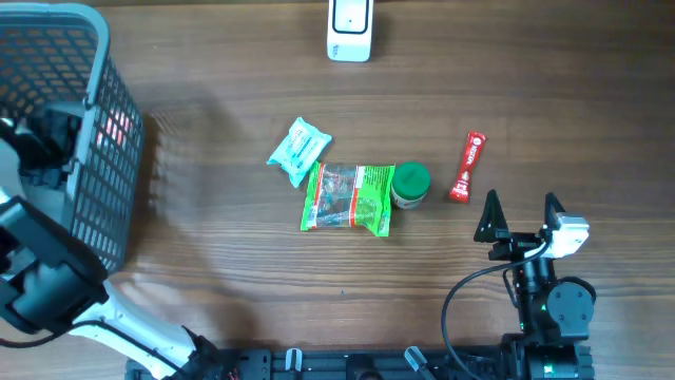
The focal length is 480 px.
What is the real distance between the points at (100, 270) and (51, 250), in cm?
6.0
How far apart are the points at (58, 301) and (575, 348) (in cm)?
63.2
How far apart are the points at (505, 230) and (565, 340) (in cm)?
16.3
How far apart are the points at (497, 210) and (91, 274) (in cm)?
52.9
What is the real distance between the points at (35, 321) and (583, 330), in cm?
61.0
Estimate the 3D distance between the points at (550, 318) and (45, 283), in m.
0.57
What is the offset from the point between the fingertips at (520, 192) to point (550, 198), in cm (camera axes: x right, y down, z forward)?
4.8, 1.0, 0.5
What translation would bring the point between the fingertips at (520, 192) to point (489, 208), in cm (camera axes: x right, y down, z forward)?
-5.1, 2.4, -1.1
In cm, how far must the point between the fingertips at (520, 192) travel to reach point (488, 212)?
6.1
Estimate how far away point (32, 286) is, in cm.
48.8
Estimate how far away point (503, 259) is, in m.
0.72
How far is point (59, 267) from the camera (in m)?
0.49
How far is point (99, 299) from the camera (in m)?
0.53
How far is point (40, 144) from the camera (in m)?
0.73
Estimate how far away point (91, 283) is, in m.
0.51
